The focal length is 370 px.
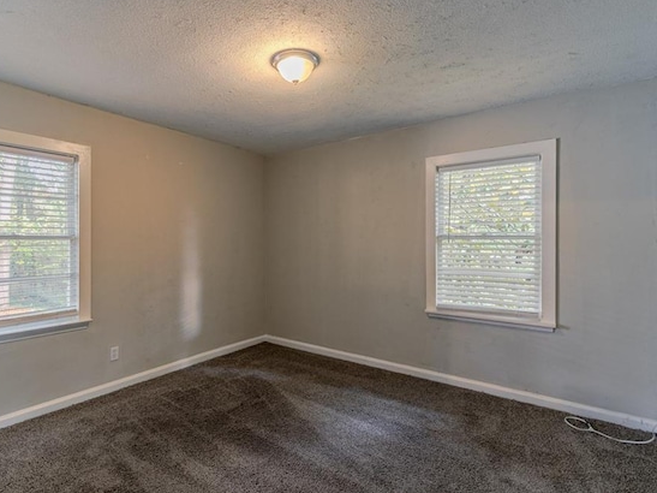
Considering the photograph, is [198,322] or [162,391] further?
[198,322]

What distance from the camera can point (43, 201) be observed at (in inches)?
107

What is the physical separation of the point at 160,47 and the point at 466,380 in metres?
3.44

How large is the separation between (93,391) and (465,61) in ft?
12.3

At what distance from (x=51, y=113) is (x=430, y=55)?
2782 mm

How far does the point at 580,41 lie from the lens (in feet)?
7.00

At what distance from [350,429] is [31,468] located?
1.94 metres

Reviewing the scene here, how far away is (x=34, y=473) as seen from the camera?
2.03m

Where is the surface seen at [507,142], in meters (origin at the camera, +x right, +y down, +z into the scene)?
(1.46, -0.86, 3.10)

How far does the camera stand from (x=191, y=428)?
8.39 ft

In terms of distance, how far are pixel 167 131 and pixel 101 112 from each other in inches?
24.5

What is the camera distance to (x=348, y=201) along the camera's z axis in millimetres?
4061

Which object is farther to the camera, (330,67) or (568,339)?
(568,339)

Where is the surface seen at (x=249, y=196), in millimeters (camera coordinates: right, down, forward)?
(-998, -624, 4560)

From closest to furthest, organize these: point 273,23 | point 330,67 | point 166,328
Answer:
point 273,23 < point 330,67 < point 166,328

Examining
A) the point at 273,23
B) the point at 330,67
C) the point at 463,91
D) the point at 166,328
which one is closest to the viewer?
the point at 273,23

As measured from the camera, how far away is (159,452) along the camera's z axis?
2261mm

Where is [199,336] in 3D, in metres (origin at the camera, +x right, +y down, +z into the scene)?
(-1.40, 0.97, 3.94)

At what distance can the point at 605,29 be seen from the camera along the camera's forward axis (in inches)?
79.2

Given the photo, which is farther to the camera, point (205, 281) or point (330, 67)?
point (205, 281)

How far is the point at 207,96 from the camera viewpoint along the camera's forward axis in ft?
9.18

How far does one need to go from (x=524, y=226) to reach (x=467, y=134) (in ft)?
3.06

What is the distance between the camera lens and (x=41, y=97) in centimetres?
266
